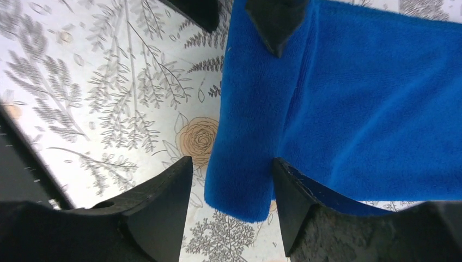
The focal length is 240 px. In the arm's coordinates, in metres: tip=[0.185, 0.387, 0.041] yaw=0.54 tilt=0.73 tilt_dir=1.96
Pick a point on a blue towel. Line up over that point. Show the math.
Blue towel: pixel (347, 107)
Where the gripper would land: (231, 159)
Error right in the picture ≈ 0.093 m
Error up in the picture ≈ 0.032 m
Picture right, in the arm's axes = (cos(yaw), sin(yaw)) = (cos(0.54), sin(0.54)) = (0.858, 0.514)
Picture up, in the arm's axes = (-sin(yaw), cos(yaw)) = (-0.514, 0.858)
Move = error right * picture right + error up * picture up = 0.093 * (0.858, 0.514) + 0.032 * (-0.514, 0.858) = (0.063, 0.075) m
Goal = tip + move = (0.185, 0.387) + (0.063, 0.075) = (0.248, 0.462) m
Length of the move = sqrt(0.063^2 + 0.075^2) = 0.098 m
Lined up already (within 0.02 m)? 0.098 >= 0.02, so no
